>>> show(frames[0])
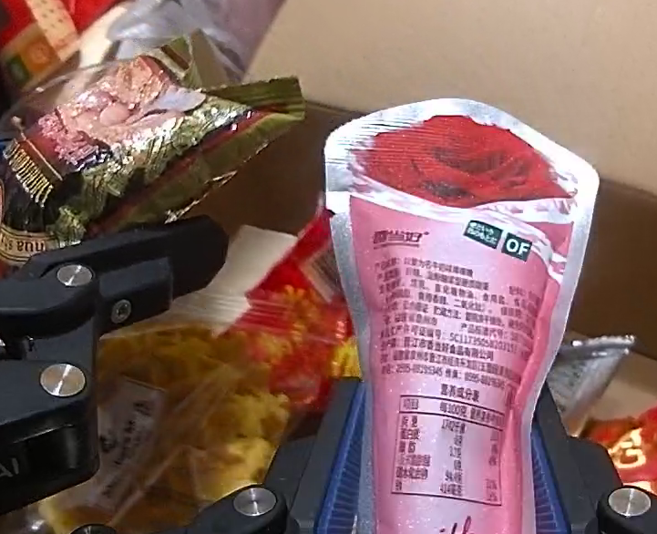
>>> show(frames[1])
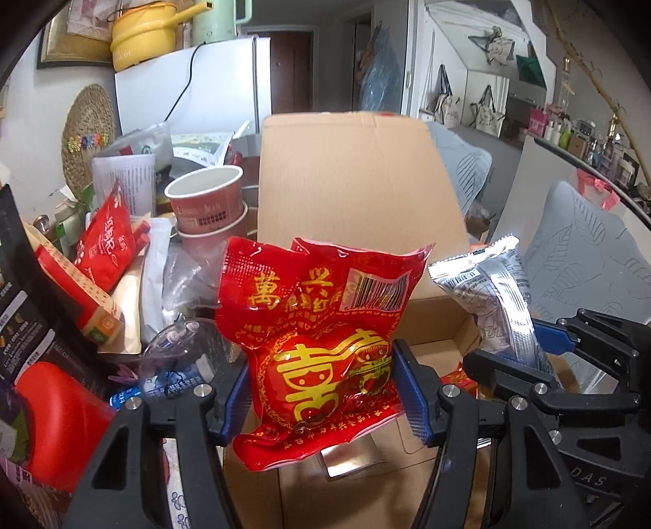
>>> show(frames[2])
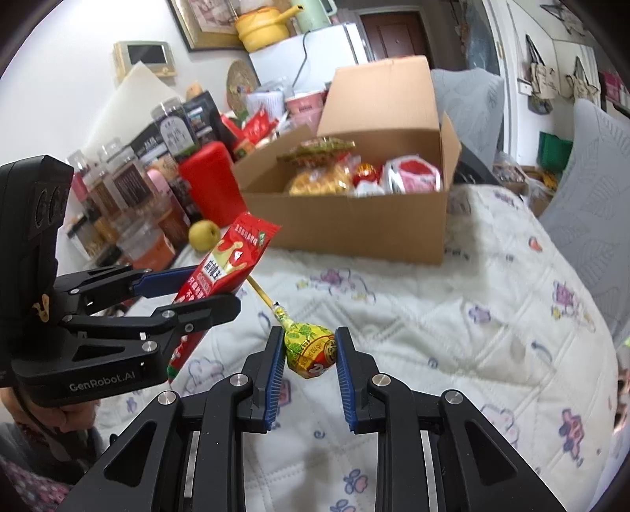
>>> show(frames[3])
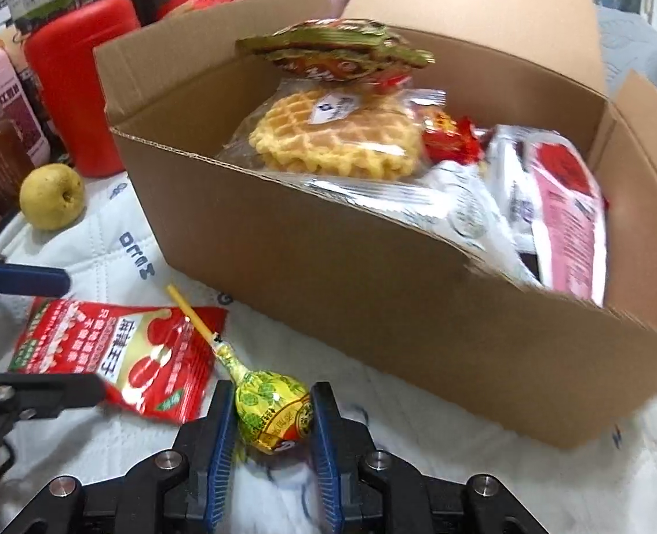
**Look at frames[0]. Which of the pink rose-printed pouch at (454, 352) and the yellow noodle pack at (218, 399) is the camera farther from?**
the yellow noodle pack

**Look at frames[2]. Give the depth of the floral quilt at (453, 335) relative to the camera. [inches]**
6.7 in

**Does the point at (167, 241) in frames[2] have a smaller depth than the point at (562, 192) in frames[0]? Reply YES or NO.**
NO

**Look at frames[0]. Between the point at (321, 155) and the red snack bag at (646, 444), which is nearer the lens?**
the red snack bag at (646, 444)

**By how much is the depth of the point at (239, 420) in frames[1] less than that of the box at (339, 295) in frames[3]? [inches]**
1.6 in

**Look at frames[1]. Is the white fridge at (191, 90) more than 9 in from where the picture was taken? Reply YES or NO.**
YES

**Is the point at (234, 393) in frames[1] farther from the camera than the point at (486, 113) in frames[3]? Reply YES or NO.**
NO

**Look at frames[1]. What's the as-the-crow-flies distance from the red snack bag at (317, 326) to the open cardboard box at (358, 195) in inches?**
7.3 in

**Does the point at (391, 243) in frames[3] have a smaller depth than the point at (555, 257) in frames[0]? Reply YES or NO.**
YES

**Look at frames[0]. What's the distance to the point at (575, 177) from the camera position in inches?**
5.3 in

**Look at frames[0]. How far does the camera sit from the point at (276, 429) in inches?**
6.3 in

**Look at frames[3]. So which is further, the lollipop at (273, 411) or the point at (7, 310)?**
the point at (7, 310)

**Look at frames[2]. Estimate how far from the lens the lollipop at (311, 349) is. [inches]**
4.0 in

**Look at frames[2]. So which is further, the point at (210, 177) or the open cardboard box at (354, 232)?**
the point at (210, 177)

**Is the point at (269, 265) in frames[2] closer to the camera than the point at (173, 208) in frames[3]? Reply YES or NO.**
NO

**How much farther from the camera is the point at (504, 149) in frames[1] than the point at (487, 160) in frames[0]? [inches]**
48.5 in

